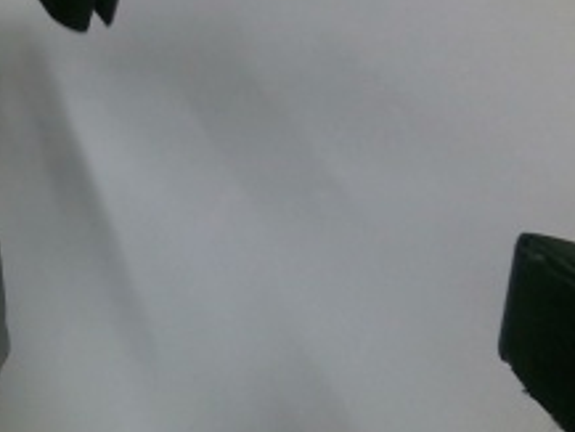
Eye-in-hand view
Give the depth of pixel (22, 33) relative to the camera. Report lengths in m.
approximately 0.356 m
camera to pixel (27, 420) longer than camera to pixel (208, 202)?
no
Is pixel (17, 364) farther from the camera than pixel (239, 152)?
no
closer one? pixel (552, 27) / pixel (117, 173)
pixel (117, 173)
